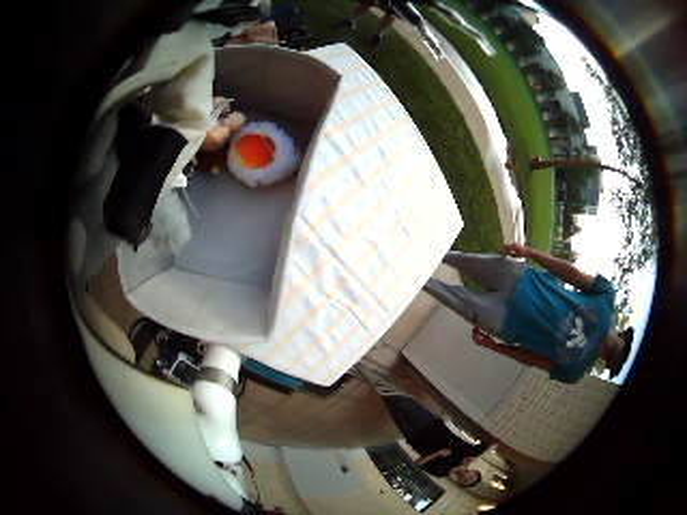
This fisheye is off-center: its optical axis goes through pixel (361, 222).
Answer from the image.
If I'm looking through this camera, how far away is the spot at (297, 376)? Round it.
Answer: 33 centimetres
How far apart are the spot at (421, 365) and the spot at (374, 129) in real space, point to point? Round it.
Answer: 190 centimetres
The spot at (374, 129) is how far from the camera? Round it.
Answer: 34 centimetres
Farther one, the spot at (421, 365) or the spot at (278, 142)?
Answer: the spot at (421, 365)
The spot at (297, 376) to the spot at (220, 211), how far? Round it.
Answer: 44 centimetres
